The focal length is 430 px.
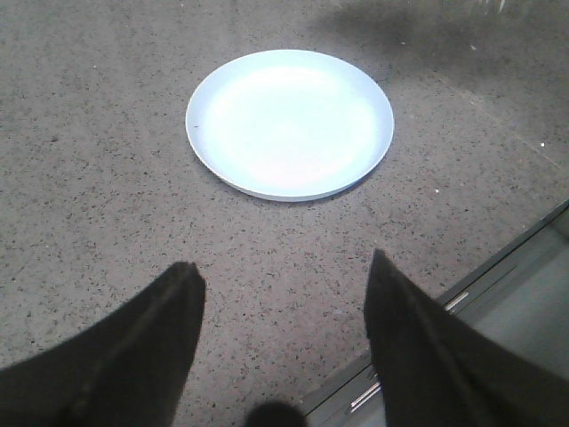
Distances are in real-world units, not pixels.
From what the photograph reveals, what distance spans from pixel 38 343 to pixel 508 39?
0.533 metres

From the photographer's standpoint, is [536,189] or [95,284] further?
[536,189]

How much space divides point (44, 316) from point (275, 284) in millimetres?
157

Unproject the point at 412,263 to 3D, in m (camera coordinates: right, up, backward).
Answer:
(0.094, -0.052, -0.324)

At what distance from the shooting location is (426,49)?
481 mm

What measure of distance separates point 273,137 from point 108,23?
0.869 feet

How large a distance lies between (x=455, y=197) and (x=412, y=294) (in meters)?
0.287

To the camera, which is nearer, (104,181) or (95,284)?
(95,284)

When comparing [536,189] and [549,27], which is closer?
[536,189]

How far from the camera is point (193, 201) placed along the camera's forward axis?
355mm

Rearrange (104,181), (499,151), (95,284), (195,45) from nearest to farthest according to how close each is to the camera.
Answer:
(95,284) < (104,181) < (499,151) < (195,45)

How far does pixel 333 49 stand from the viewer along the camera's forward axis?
1.573 ft

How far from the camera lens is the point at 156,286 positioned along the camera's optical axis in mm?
99

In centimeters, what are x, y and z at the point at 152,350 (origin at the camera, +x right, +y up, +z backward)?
(-2.6, -3.1, -8.7)

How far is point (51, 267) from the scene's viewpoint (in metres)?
0.319

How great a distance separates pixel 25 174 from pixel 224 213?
17.4 centimetres

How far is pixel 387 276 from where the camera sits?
0.354 feet

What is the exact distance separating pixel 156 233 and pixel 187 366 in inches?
9.54

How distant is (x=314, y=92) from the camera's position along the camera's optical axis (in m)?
0.431

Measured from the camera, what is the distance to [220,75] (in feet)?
1.384

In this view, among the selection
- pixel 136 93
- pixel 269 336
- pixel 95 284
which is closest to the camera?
pixel 269 336

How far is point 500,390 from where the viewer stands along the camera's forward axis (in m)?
0.065

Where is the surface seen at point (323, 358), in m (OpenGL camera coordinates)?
(0.024, -0.107, -0.283)
